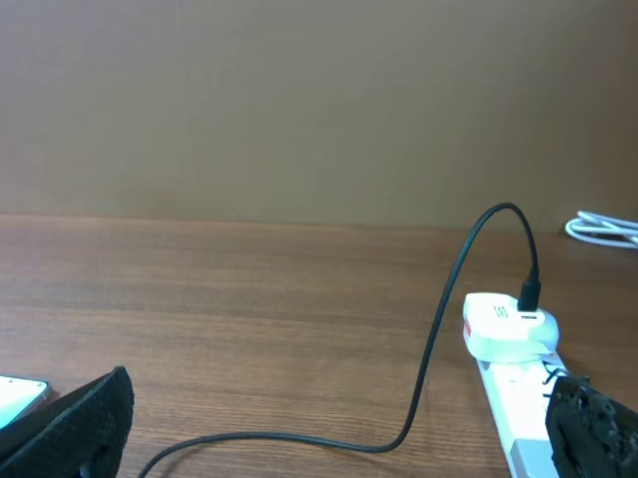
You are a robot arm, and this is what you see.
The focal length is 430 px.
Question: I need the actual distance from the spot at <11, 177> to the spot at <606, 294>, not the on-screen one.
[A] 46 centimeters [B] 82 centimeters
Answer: B

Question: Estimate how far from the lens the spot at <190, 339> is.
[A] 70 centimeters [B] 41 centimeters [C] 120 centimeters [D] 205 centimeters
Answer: B

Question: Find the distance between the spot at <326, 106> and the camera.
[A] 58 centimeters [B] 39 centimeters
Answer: A

